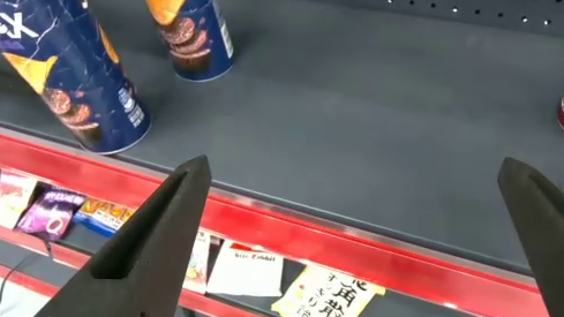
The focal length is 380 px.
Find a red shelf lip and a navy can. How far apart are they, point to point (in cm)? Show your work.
Red shelf lip: at (444, 279), depth ≈ 26.6 cm
Navy can: at (27, 8), depth ≈ 21.8 cm
Offset in the image plane ≈ 30.7 cm
Depth offset = 26.6 - 21.8 = 4.8 cm
Total distance = √(offset in the image plane² + depth offset²) = √(30.7² + 4.8²) = 31.1 cm
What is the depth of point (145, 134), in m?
0.347
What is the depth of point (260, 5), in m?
0.469
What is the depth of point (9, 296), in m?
1.197
